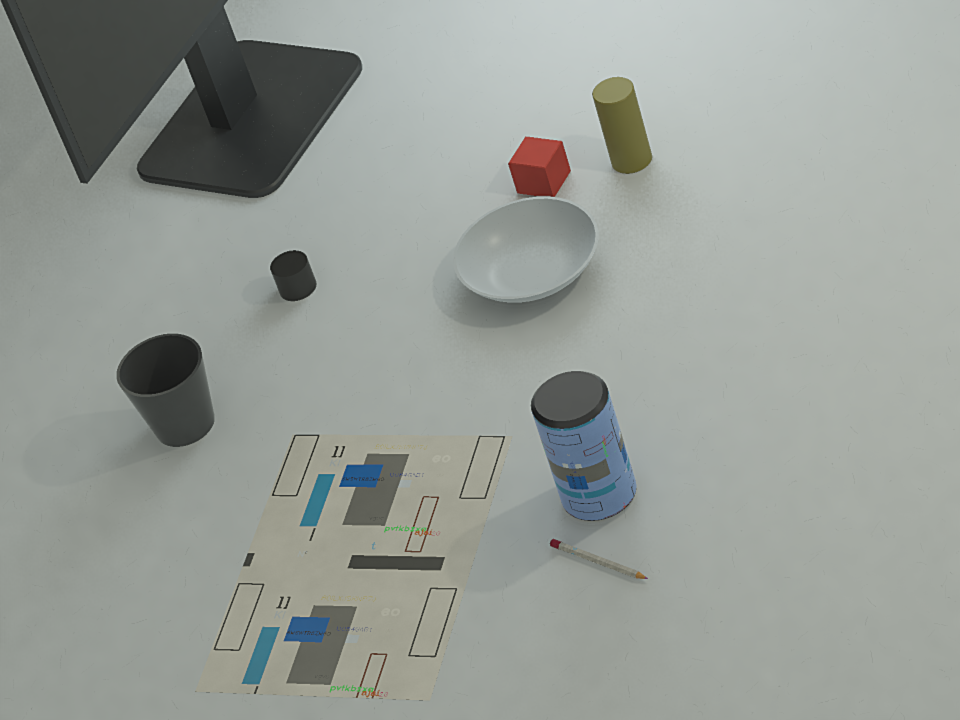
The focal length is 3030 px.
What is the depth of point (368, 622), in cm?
255.1
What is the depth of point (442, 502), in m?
2.632
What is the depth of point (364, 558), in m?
2.606
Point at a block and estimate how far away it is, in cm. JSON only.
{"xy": [539, 167], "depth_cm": 286.3}
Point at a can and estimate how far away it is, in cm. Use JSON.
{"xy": [584, 445], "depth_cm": 250.5}
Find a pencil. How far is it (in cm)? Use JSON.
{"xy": [596, 559], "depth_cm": 253.1}
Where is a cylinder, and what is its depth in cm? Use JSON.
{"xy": [293, 275], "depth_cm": 285.0}
